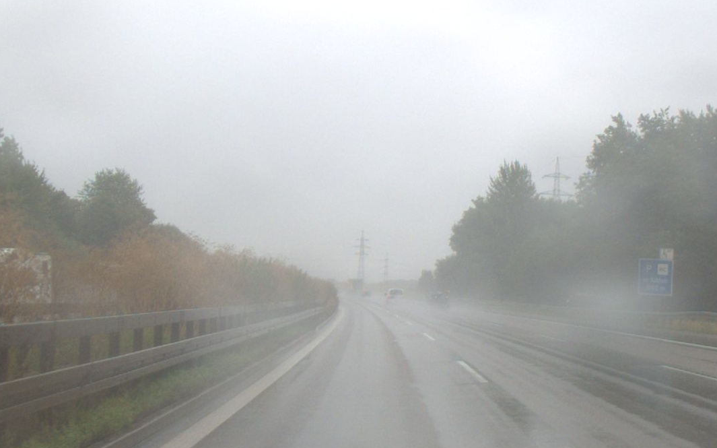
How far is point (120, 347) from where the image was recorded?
54.8 feet

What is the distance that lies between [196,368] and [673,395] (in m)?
49.1

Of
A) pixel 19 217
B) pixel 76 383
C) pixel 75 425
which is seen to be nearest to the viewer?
pixel 75 425

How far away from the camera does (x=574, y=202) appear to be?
2502 inches

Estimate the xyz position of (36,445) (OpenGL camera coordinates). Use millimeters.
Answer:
(-2504, -1647, -8538)

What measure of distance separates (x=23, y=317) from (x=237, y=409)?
3.32 metres

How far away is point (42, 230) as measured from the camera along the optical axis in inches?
463

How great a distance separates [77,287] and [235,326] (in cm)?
917

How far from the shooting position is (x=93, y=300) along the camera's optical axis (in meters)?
15.7

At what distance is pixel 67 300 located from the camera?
15391 mm

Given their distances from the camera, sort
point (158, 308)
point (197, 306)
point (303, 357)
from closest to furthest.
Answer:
point (158, 308) → point (197, 306) → point (303, 357)

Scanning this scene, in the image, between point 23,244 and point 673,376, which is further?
point 673,376

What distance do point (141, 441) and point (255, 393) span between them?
5734 millimetres

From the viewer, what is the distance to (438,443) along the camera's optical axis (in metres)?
10.9

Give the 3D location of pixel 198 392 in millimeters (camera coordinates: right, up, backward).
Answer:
(-2153, -2160, -14636)

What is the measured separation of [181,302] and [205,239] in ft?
4.71

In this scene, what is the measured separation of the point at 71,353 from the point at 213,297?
25.4 feet

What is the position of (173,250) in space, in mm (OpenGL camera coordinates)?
(-3862, -539, -22984)

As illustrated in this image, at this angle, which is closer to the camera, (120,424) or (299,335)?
(120,424)

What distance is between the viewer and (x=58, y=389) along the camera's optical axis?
1017 cm

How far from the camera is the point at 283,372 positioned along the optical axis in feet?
67.5

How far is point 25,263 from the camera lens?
12.4m

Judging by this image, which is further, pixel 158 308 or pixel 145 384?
pixel 158 308
